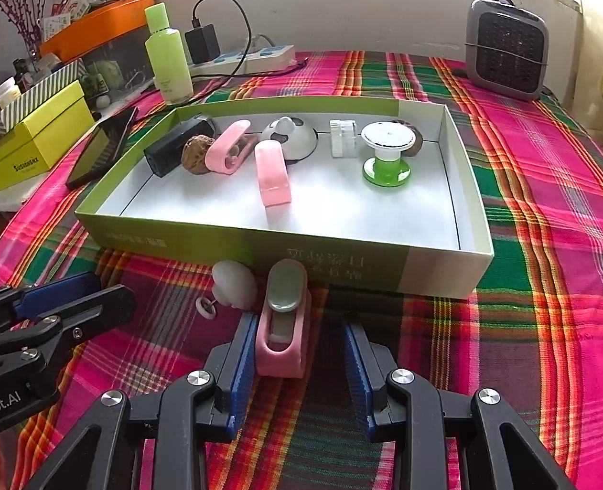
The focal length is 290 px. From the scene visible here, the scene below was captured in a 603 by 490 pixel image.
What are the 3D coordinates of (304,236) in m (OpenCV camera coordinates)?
(0.001, -0.003, 0.117)

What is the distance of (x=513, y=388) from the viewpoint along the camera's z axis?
9.5 cm

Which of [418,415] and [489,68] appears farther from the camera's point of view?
[489,68]

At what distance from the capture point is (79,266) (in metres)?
0.175

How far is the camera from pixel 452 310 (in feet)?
0.408

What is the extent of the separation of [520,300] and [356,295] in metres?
0.090

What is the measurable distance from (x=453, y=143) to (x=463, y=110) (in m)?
0.137

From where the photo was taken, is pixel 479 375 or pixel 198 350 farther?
pixel 198 350

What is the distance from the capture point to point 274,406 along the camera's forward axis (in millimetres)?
109

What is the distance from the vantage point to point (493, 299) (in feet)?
0.408

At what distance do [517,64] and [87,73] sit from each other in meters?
0.764

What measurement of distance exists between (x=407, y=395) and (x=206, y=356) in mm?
93

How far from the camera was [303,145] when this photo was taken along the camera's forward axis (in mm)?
208

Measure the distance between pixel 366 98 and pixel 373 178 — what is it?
0.071 metres

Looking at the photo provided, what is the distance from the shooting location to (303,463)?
0.092 meters

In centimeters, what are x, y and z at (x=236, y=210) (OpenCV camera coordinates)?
(-4.2, -2.2, 18.5)

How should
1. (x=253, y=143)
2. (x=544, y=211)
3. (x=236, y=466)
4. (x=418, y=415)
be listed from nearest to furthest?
1. (x=418, y=415)
2. (x=236, y=466)
3. (x=544, y=211)
4. (x=253, y=143)

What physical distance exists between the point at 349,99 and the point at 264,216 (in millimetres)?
115

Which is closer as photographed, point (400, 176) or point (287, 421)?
point (287, 421)

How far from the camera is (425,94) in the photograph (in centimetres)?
28.0

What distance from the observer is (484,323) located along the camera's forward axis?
11.8 centimetres

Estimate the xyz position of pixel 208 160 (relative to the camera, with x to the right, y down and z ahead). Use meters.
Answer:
(-0.068, -0.062, 0.201)

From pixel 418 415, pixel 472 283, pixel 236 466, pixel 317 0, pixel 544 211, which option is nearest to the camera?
pixel 418 415
